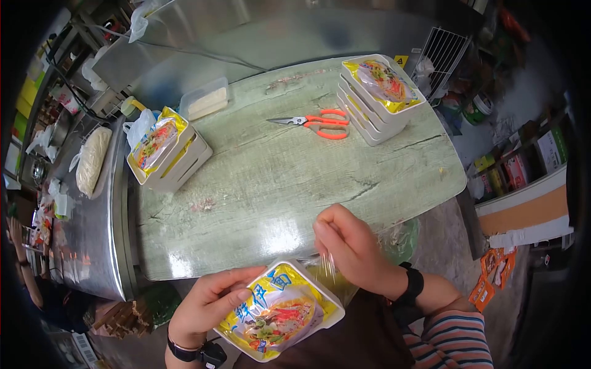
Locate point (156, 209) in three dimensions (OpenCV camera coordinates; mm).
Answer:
(-381, 71, 432)

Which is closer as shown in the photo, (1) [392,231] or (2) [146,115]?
(2) [146,115]

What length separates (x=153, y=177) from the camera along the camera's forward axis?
31.6 centimetres

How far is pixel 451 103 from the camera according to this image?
49.09 inches

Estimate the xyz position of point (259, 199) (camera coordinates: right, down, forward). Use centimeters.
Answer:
(-7.2, 3.3, 41.3)

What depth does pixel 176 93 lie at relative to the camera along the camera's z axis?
0.488m

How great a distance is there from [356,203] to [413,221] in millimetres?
434

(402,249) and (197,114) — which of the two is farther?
(402,249)

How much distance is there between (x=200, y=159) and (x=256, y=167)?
15.0cm

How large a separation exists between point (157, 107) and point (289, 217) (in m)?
0.559

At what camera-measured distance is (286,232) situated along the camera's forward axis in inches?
15.16

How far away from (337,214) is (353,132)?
0.295 metres

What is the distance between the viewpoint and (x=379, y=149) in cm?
42.1

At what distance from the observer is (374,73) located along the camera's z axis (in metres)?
0.312

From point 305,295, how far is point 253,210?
244 millimetres

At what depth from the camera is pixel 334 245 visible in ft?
0.693

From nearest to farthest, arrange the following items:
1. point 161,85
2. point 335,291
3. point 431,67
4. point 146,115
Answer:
point 335,291, point 146,115, point 161,85, point 431,67

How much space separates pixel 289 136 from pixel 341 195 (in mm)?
186

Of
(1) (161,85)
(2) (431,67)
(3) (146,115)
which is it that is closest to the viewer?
(3) (146,115)

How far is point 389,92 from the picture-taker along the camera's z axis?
0.297 metres

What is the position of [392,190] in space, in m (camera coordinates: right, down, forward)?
(0.229, 0.015, 0.390)

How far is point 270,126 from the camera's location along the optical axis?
0.463 m

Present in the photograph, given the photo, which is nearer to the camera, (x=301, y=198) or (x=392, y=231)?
(x=301, y=198)
